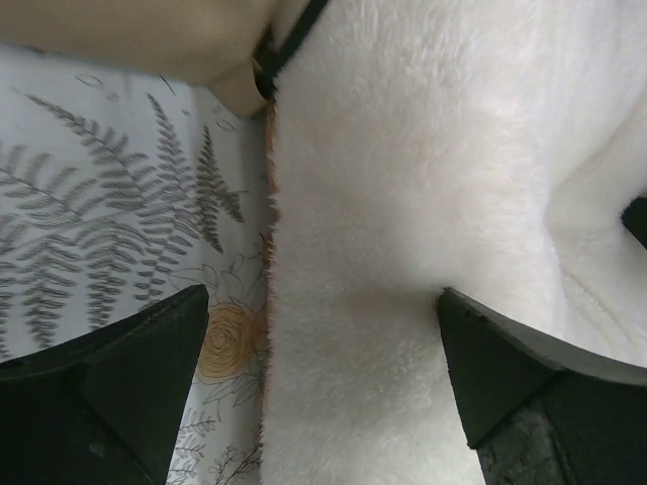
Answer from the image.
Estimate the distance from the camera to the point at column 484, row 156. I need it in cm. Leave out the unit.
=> 14
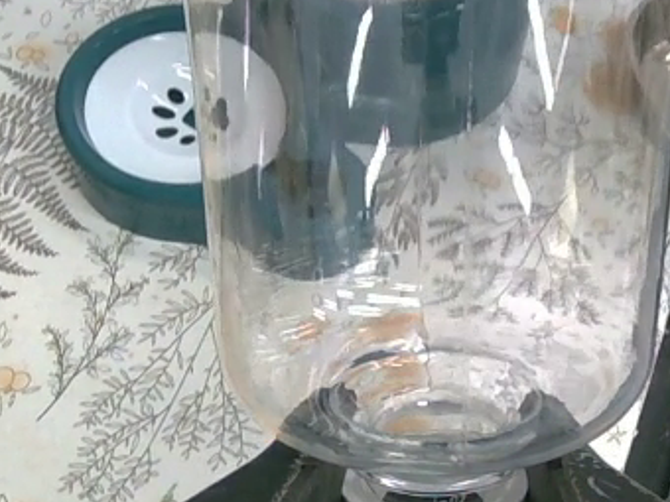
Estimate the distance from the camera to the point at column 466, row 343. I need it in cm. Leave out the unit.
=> 9
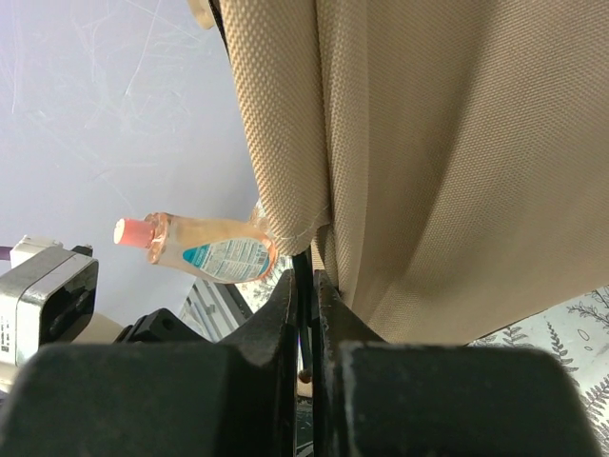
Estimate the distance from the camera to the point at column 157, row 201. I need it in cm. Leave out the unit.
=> 56
